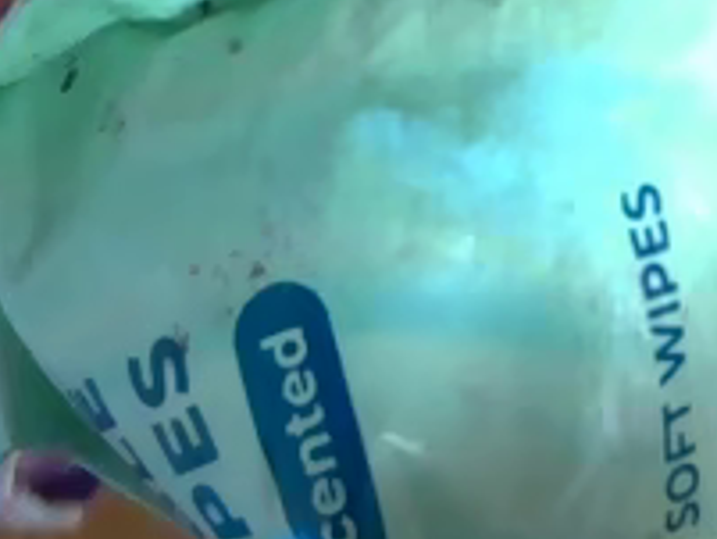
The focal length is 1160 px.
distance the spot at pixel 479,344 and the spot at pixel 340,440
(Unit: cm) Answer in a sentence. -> The Euclidean distance from the spot at pixel 479,344 to the spot at pixel 340,440 measures 1.1 centimeters.
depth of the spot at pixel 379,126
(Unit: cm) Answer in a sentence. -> Judging by eye, the spot at pixel 379,126 is 7.4 centimeters from the camera.
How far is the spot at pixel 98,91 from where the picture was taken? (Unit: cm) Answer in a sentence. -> The distance from the camera to the spot at pixel 98,91 comes out to 8.8 centimeters.
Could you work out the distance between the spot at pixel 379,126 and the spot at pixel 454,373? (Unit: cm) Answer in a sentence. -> In the real scene, the spot at pixel 379,126 and the spot at pixel 454,373 are separated by 1.6 centimeters, point to point.
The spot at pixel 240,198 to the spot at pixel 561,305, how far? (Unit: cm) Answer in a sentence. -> Measured point to point, the spot at pixel 240,198 and the spot at pixel 561,305 are 2.2 centimeters apart.
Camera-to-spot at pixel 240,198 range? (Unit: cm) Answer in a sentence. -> Relative to the camera, the spot at pixel 240,198 sits at a depth of 7.6 centimeters.
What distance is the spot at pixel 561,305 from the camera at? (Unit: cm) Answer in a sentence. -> The distance from the camera to the spot at pixel 561,305 comes out to 7.1 centimeters.
